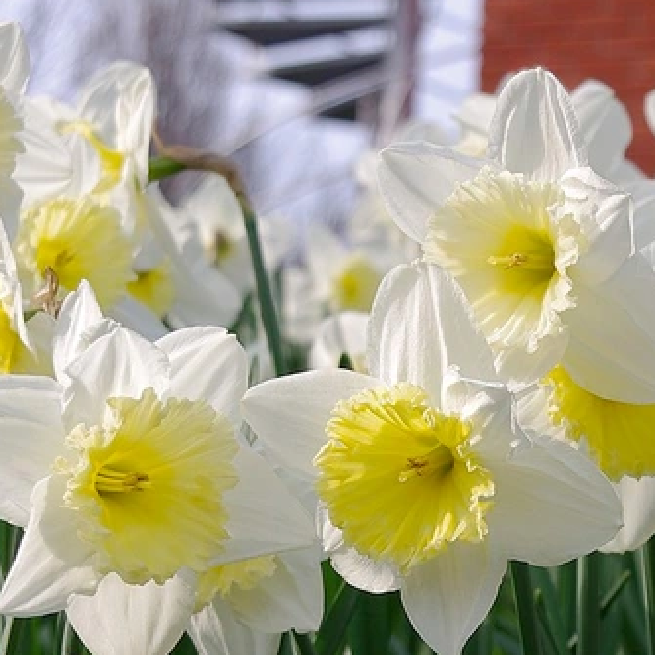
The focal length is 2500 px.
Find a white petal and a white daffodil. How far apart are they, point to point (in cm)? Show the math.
White petal: pixel (626, 337), depth ~ 59.7 cm
White daffodil: pixel (429, 463), depth ~ 60.6 cm
Difference across the image ~ 5.7 cm
Depth difference = 60.6 - 59.7 = 0.9 cm
Straight-line distance = sqrt(difference across the image**2 + depth difference**2) = sqrt(5.7**2 + 0.9**2) = 5.8 cm
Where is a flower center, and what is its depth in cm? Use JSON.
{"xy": [152, 484], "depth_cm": 58.6}
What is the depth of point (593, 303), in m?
0.597
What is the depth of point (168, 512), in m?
0.588
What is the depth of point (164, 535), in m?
0.586
